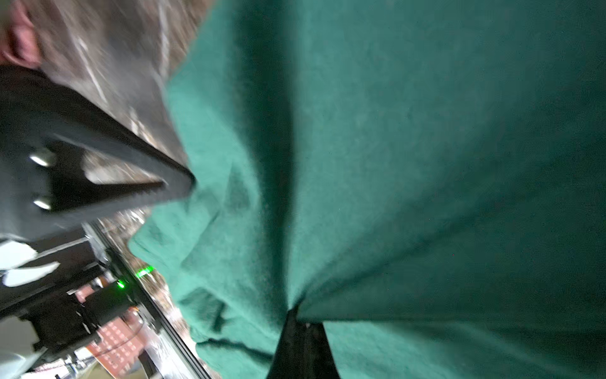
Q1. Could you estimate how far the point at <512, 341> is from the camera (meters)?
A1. That's 0.069 meters.

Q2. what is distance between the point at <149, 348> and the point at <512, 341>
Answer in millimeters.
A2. Looks like 874 millimeters.

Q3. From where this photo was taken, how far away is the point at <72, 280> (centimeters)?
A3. 60.6 centimeters.

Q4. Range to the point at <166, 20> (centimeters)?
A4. Approximately 10.8 centimeters.

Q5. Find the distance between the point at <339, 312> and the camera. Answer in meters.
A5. 0.096 meters.

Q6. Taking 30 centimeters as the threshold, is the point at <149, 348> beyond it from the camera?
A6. Yes.

